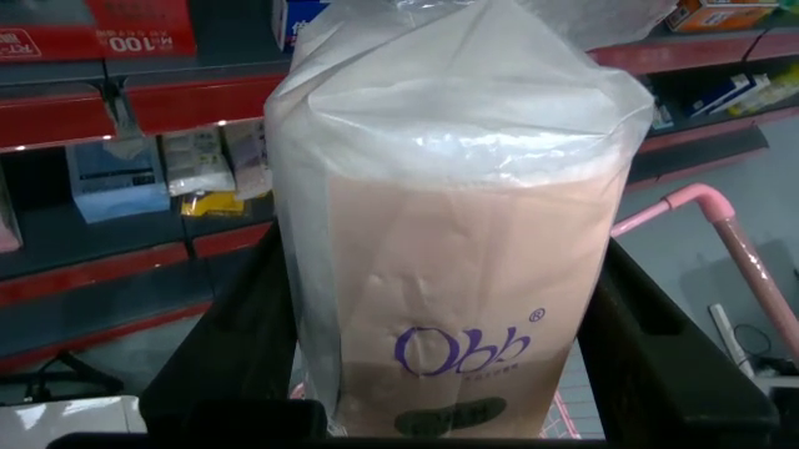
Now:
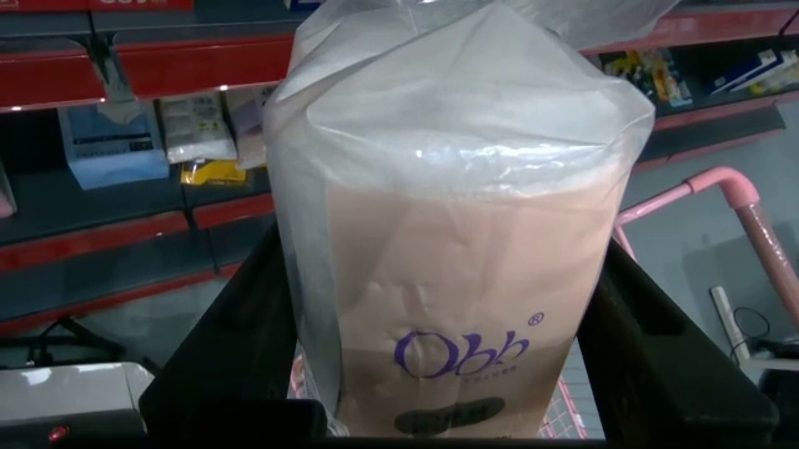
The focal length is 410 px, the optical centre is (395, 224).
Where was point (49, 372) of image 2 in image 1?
[45, 408]
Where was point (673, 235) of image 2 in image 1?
[667, 254]
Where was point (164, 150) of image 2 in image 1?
[165, 183]
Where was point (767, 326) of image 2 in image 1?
[768, 342]
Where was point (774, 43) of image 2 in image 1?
[745, 67]
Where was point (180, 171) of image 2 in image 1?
[180, 203]
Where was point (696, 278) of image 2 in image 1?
[693, 297]
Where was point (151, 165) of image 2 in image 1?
[153, 198]
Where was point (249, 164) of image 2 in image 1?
[247, 194]
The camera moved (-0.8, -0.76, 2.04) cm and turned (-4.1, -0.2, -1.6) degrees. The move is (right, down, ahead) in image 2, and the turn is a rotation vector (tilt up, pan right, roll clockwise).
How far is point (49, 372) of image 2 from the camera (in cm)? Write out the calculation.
Match in image 1: (45, 408)
Lens distortion: small
Corrected for the turn = (45, 408) rotated by (4.1, 0.2, 1.6) degrees = (53, 364)
Parallax in y = 364 - 372 = -8 px, too small to triangulate
Depth by eye ~ 79.1 cm
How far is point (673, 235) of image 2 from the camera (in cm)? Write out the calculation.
Match in image 1: (667, 254)
Lens distortion: small
Corrected for the turn = (667, 254) rotated by (4.1, 0.2, 1.6) degrees = (668, 232)
Parallax in x = 668 - 673 = -5 px, too small to triangulate
Depth by eye ~ 158.6 cm
